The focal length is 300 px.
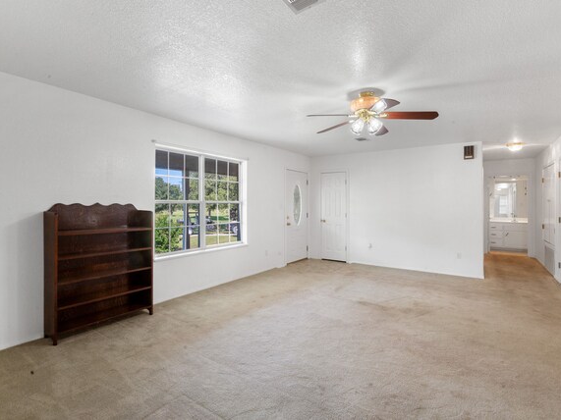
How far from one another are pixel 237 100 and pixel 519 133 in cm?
461

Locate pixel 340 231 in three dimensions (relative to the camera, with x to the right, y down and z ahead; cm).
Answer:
(140, 49, 701)

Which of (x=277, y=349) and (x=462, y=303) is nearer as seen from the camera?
(x=277, y=349)

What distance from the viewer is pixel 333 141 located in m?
5.62

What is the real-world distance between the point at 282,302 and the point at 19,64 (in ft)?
12.2

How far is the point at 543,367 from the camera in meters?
2.45

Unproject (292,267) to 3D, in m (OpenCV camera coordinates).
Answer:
(0.25, 1.21, 6.36)

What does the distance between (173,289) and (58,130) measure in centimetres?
238

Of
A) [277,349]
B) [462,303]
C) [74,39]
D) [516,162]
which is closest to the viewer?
[74,39]

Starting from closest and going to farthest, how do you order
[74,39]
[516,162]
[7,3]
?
[7,3] → [74,39] → [516,162]

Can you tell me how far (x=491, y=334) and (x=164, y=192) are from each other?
168 inches

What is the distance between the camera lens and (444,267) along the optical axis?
230 inches

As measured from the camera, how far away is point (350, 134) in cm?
507

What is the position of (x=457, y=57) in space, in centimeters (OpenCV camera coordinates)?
(141, -122, 240)

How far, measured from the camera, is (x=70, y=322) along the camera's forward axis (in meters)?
3.07

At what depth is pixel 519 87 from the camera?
118 inches

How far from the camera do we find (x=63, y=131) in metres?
3.18

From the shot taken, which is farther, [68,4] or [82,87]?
[82,87]

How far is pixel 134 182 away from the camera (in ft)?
12.5

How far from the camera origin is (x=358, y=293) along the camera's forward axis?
14.8ft

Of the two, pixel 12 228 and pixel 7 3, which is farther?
pixel 12 228

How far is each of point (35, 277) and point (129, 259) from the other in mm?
927

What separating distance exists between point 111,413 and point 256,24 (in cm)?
269
